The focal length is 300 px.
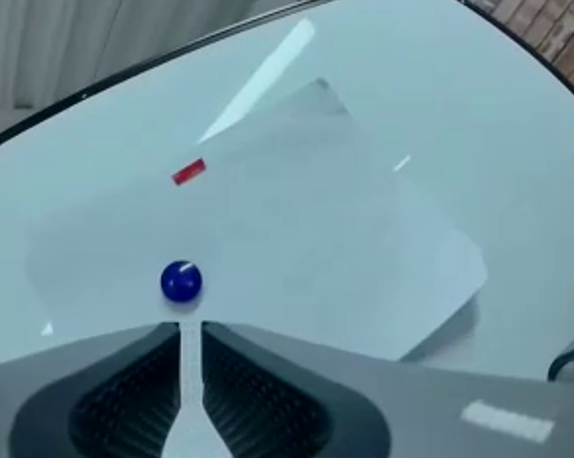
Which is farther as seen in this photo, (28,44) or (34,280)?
(28,44)

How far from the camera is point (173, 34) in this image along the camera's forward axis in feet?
4.230

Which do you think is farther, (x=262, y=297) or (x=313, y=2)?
(x=313, y=2)

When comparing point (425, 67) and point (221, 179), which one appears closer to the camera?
point (221, 179)

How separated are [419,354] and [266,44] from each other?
13.09 inches

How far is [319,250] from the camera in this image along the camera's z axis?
22.3 cm

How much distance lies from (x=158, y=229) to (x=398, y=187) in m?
0.195

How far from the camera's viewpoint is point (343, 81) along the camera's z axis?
0.291m

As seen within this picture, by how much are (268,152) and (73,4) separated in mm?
1365

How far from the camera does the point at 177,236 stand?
0.216 meters

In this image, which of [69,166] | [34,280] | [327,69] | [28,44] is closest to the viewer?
[34,280]

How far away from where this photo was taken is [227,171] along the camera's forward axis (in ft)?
0.789

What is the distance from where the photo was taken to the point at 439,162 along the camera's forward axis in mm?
261

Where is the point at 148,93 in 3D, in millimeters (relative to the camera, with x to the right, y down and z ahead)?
(-143, -145, 270)

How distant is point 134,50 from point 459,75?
152.5cm

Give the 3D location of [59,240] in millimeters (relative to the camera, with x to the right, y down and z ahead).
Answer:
(-186, 17, 202)

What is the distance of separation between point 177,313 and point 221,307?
30mm

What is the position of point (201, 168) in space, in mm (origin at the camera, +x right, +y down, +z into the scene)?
(-71, -51, 240)

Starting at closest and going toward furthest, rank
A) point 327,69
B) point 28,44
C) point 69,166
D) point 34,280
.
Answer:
point 34,280, point 69,166, point 327,69, point 28,44

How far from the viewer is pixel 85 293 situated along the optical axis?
0.190 metres

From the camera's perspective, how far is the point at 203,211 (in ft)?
0.740

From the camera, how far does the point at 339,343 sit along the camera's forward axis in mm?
201

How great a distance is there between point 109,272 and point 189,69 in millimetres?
234
